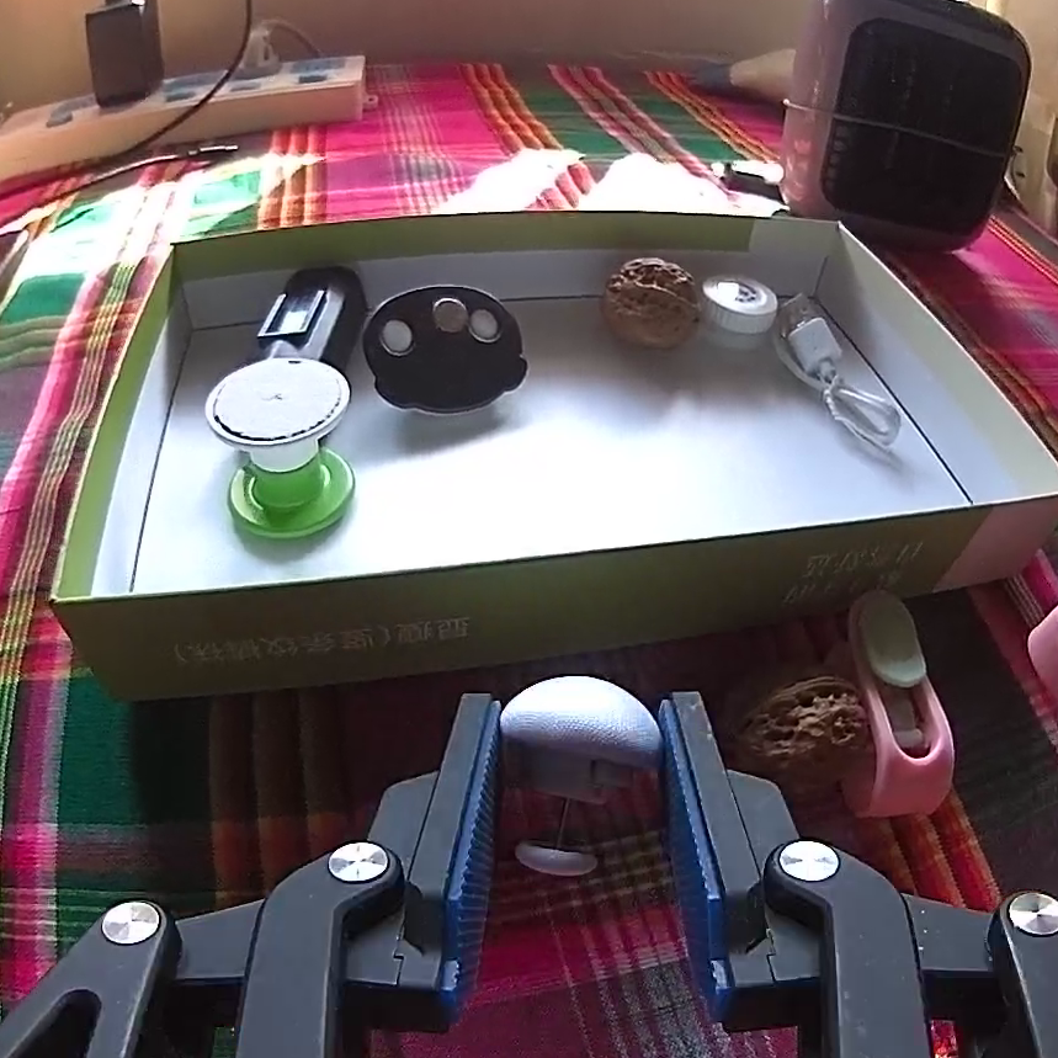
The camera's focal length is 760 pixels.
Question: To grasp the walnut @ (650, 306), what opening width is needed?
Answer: about 0.03 m

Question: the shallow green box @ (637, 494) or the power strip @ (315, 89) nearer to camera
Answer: the shallow green box

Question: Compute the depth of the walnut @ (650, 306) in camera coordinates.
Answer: about 0.23 m

